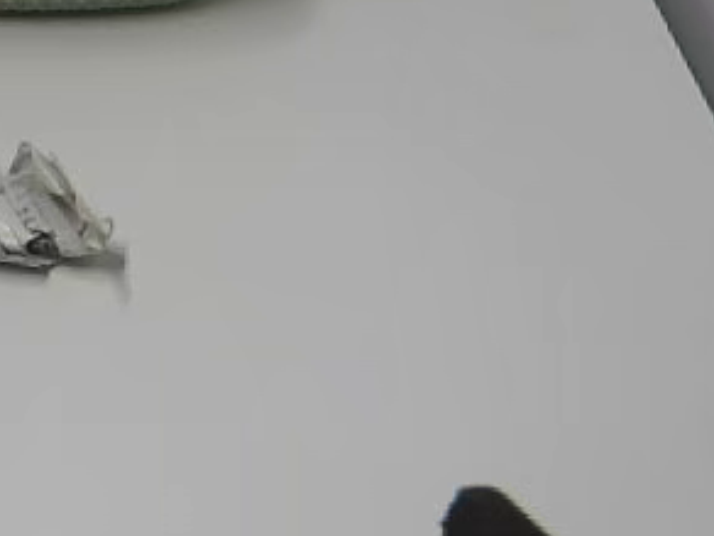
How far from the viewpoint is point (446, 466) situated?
0.391 m

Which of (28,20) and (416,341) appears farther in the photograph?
(28,20)

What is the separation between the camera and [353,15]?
1.762 ft

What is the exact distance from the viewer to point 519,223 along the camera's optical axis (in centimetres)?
46.5

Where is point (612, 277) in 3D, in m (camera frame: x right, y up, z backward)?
(0.092, -0.004, -0.452)

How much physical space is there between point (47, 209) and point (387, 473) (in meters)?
0.151

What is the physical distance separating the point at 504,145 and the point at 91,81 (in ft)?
0.557

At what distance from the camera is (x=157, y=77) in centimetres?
49.8

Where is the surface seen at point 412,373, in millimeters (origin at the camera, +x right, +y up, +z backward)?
(19, -36, -414)

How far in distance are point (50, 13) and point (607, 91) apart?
9.39 inches

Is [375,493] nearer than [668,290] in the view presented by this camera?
Yes

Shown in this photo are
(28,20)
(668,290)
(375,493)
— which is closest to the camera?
(375,493)

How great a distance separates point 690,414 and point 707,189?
109mm

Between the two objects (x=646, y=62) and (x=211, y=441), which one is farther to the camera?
(x=646, y=62)

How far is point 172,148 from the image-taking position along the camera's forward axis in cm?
47.3

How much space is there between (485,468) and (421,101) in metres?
0.175

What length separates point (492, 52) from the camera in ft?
1.735

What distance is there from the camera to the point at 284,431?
0.392 m

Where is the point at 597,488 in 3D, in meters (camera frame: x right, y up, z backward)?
(0.077, -0.071, -0.393)

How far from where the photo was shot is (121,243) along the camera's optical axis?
43.7cm

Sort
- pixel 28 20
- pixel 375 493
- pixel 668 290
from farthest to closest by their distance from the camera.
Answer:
pixel 28 20 → pixel 668 290 → pixel 375 493

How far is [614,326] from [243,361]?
132mm

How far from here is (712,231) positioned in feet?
1.550
